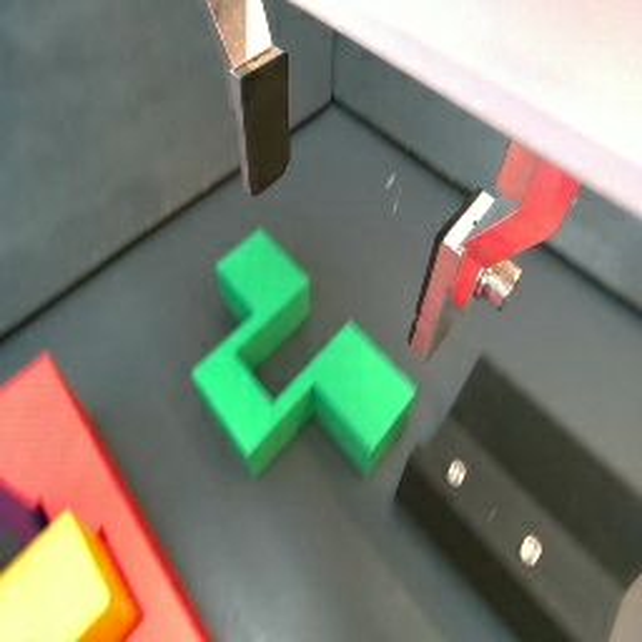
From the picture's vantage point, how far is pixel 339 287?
33.5cm

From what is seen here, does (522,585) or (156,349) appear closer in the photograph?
(522,585)

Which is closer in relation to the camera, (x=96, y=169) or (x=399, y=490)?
(x=399, y=490)

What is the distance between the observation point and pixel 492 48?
0.205 feet

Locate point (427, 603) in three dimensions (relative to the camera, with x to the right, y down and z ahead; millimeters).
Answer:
(65, 120, 223)

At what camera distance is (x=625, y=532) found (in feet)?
0.718

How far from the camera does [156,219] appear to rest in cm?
35.9

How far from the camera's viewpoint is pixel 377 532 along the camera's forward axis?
241 mm

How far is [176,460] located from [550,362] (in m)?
0.281

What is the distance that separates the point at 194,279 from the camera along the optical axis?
33.8 centimetres

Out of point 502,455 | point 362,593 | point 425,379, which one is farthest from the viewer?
point 425,379

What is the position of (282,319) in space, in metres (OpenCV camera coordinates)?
(-0.023, -0.002, 0.294)

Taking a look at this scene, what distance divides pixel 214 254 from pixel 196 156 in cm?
8.1

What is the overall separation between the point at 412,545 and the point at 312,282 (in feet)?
0.569

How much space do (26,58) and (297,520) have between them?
0.329 metres

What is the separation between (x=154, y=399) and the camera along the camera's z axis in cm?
28.2

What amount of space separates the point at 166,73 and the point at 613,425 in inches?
16.62

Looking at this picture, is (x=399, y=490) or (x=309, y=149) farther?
(x=309, y=149)

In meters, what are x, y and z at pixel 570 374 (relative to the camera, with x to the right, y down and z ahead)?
(0.196, 0.029, 0.296)

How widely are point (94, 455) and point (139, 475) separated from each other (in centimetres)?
5.6

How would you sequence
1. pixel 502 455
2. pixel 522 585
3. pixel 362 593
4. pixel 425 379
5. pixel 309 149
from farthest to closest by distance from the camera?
1. pixel 309 149
2. pixel 425 379
3. pixel 502 455
4. pixel 362 593
5. pixel 522 585

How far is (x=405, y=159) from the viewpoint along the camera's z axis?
0.421m

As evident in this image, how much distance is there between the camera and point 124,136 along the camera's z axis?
0.341 m
